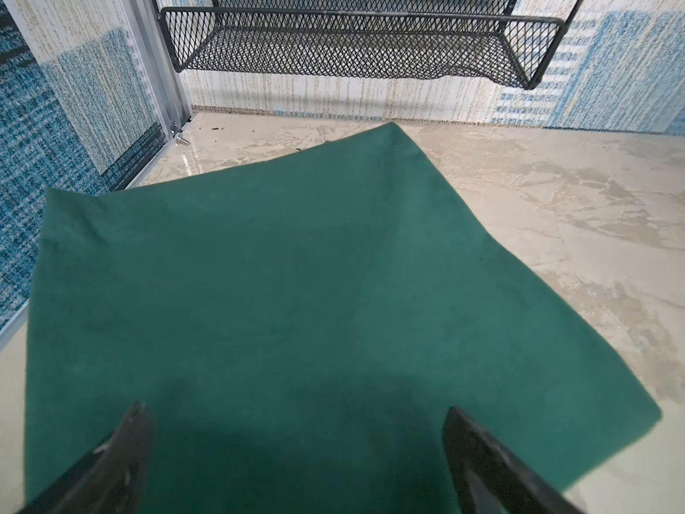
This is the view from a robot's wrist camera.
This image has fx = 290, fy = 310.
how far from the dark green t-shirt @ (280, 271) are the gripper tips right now 8 cm.
